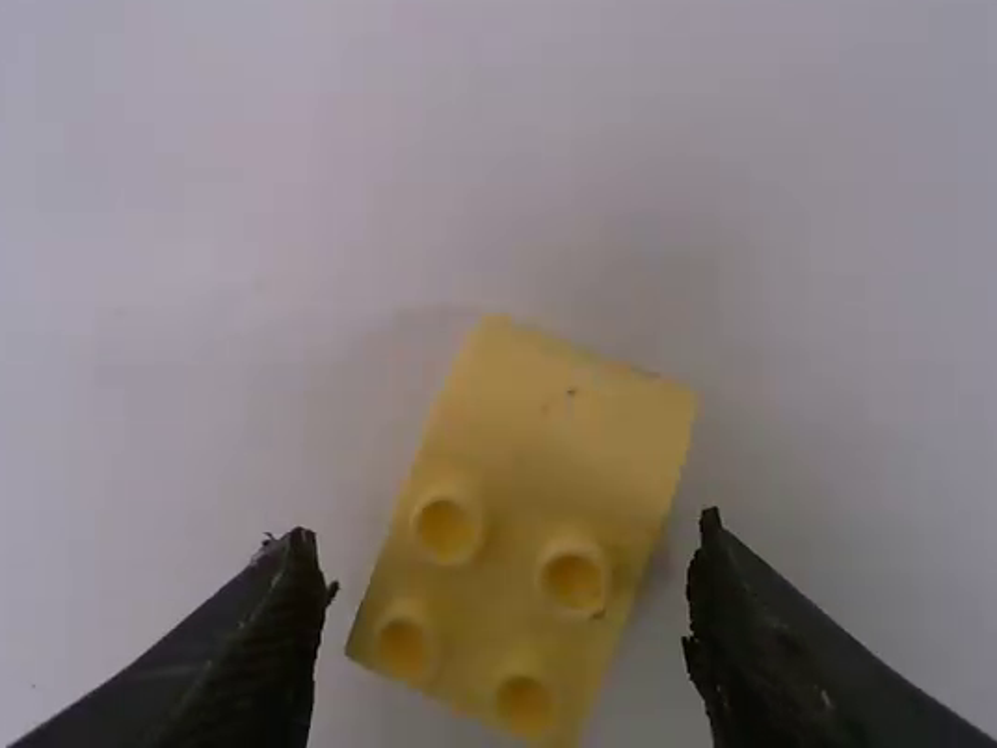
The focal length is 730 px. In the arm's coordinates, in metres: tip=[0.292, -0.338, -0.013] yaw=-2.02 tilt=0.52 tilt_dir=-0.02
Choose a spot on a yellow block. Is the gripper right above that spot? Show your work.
Yellow block: at (555, 436)
Spot straight below the gripper: (501, 572)
Offset right in the image ≈ 0.009 m
Offset up in the image ≈ 0.019 m
Image right, in the arm's axes = (cos(yaw), sin(yaw)) = (cos(-2.02), sin(-2.02)) = (-0.434, -0.901)
Image up, in the arm's axes = (-sin(yaw), cos(yaw)) = (0.901, -0.434)
Move = offset right × image right + offset up × image up = 0.009 × (-0.434, -0.901) + 0.019 × (0.901, -0.434) = (0.013, -0.016) m
New position = tip + move = (0.292, -0.338) + (0.013, -0.016) = (0.305, -0.354) m
Length of the move = √(0.013² + (-0.016)²) = 0.021 m
Lined up (within 0.02 m)? 0.021 ≥ 0.02, so no
